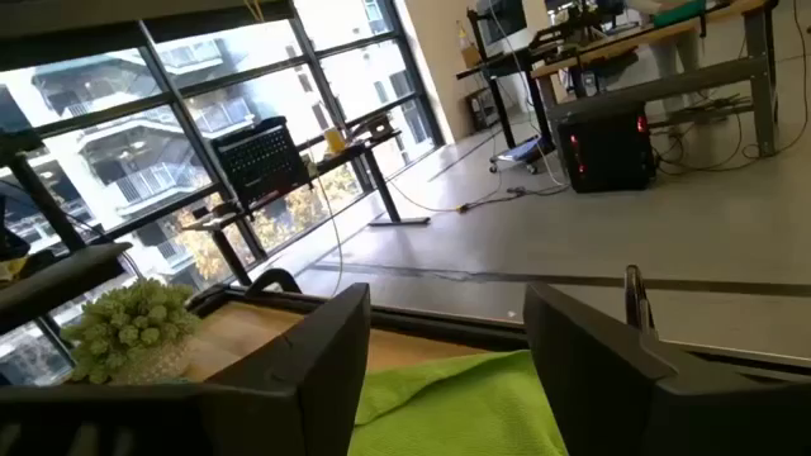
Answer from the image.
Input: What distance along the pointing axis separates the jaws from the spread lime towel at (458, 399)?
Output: 15 centimetres from the fingertips.
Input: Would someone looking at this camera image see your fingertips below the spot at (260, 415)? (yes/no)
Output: No.
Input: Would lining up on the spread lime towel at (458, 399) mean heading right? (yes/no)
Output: Yes.
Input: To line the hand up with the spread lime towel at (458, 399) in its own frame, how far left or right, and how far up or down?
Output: Shift 3 centimetres to the right and 18 centimetres down.
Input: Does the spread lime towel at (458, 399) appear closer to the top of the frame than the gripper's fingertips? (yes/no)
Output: No.
